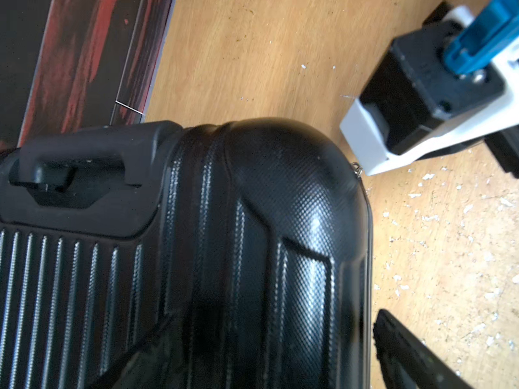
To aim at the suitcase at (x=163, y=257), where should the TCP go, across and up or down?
left: 5.4 cm, then up: 1.2 cm

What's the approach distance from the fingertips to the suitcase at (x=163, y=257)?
2.3 cm

